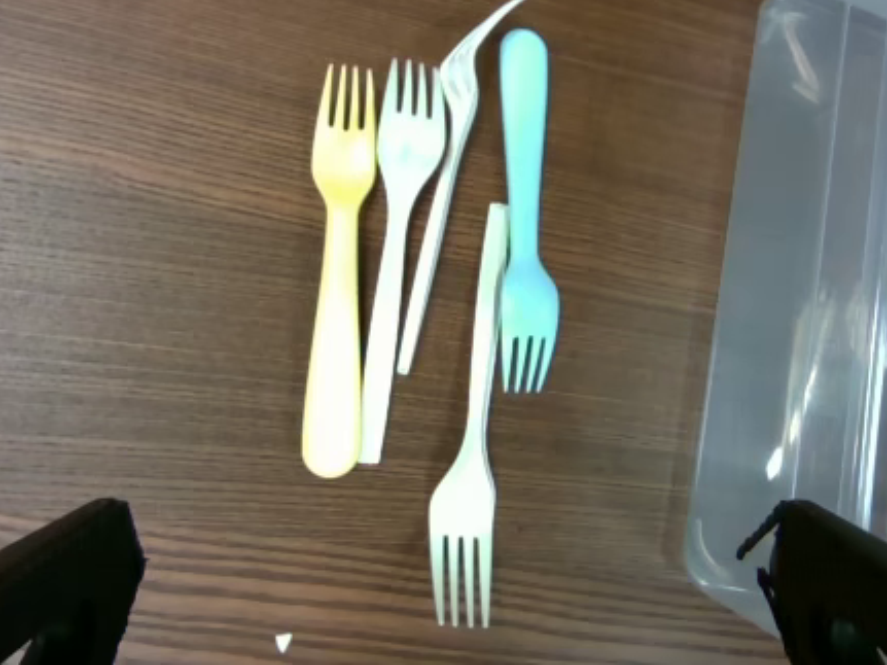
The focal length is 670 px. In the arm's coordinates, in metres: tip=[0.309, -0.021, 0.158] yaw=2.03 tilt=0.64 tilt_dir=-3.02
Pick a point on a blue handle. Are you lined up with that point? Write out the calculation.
Blue handle: at (523, 66)
Spot straight below the gripper: (349, 441)
Gap right in the picture: about 0.070 m
Gap up in the picture: about 0.160 m
Picture right, in the arm's axes = (cos(yaw), sin(yaw)) = (cos(2.03), sin(2.03)) = (-0.443, 0.896)
Picture up, in the arm's axes = (-sin(yaw), cos(yaw)) = (-0.896, -0.443)
Move = gap right * picture right + gap up * picture up = 0.070 * (-0.443, 0.896) + 0.160 * (-0.896, -0.443) = (-0.174, -0.008) m
New position = tip + move = (0.309, -0.021) + (-0.174, -0.008) = (0.135, -0.029) m
Length of the move = sqrt((-0.174)^2 + (-0.008)^2) = 0.174 m
Lined up (within 0.02 m)? 0.174 >= 0.02, so no
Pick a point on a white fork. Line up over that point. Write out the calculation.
White fork: at (412, 128)
Spot straight below the gripper: (349, 441)
Gap right in the picture: about 0.020 m
Gap up in the picture: about 0.123 m
Picture right, in the arm's axes = (cos(yaw), sin(yaw)) = (cos(2.03), sin(2.03)) = (-0.443, 0.896)
Picture up, in the arm's axes = (-sin(yaw), cos(yaw)) = (-0.896, -0.443)
Move = gap right * picture right + gap up * picture up = 0.020 * (-0.443, 0.896) + 0.123 * (-0.896, -0.443) = (-0.119, -0.037) m
New position = tip + move = (0.309, -0.021) + (-0.119, -0.037) = (0.190, -0.058) m
Length of the move = sqrt((-0.119)^2 + (-0.037)^2) = 0.125 m
Lined up to begin with (within 0.02 m)? 0.125 >= 0.02, so no
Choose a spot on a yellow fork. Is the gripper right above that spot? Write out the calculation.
Yellow fork: at (344, 136)
Spot straight below the gripper: (349, 441)
Gap right in the picture: about -0.006 m
Gap up in the picture: about 0.120 m
Picture right, in the arm's axes = (cos(yaw), sin(yaw)) = (cos(2.03), sin(2.03)) = (-0.443, 0.896)
Picture up, in the arm's axes = (-sin(yaw), cos(yaw)) = (-0.896, -0.443)
Move = gap right * picture right + gap up * picture up = -0.006 * (-0.443, 0.896) + 0.120 * (-0.896, -0.443) = (-0.105, -0.059) m
New position = tip + move = (0.309, -0.021) + (-0.105, -0.059) = (0.204, -0.080) m
Length of the move = sqrt((-0.105)^2 + (-0.059)^2) = 0.120 m
Lined up (within 0.02 m)? 0.120 >= 0.02, so no
